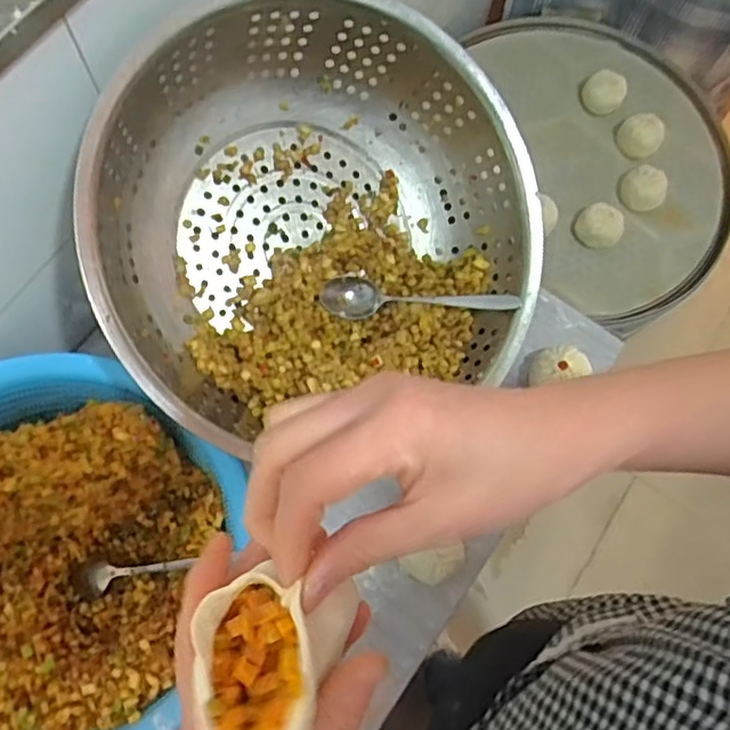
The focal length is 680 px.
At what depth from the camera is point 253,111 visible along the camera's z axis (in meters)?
0.642

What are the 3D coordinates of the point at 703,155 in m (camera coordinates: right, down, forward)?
(0.562, -0.348, 1.127)

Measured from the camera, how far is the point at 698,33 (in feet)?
3.908

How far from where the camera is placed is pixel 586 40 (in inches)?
46.60

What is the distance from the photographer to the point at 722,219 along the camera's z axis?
43.67 inches

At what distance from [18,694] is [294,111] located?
1.823ft

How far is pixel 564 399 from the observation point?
0.888ft

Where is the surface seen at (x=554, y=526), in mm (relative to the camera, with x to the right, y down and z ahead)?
(413, 351, 1476)

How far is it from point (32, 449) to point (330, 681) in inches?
14.57

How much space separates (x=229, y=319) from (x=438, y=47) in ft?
1.022

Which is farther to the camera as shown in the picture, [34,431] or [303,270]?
[303,270]

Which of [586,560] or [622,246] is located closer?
[622,246]

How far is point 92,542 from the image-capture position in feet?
2.025

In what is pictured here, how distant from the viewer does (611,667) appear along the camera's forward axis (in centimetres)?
37.2

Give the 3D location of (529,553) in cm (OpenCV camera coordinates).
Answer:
(35.9, 41.1, 147.6)

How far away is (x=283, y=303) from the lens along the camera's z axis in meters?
0.642

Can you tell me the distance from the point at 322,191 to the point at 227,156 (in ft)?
0.321

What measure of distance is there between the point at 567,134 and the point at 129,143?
0.878 metres

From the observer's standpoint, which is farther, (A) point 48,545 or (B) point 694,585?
(B) point 694,585

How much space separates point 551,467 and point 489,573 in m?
1.232

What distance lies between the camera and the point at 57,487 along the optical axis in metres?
0.540

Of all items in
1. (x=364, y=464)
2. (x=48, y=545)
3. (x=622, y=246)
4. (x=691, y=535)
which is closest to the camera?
(x=364, y=464)

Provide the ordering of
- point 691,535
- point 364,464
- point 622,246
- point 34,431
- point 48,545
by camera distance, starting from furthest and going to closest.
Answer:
point 691,535 → point 622,246 → point 48,545 → point 34,431 → point 364,464
